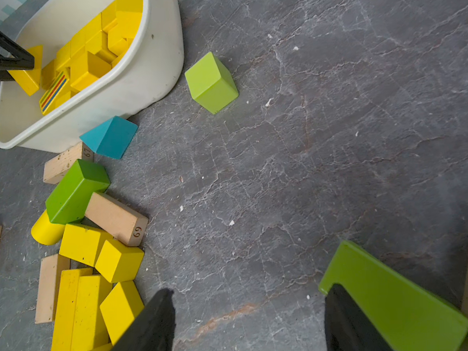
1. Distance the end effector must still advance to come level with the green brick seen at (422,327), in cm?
The green brick seen at (422,327): 1.1 cm.
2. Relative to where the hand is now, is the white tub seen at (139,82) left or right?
I'm going with left.
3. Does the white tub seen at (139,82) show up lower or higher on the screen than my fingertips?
In the image, the white tub seen at (139,82) appears higher than the fingertips.
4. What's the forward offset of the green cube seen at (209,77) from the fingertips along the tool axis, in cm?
Around 15.5 cm forward.
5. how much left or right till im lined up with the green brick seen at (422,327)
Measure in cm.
7.8 cm to the right, more or less.
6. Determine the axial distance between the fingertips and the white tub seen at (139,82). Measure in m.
Approximately 0.180 m.
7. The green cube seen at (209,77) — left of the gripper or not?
yes
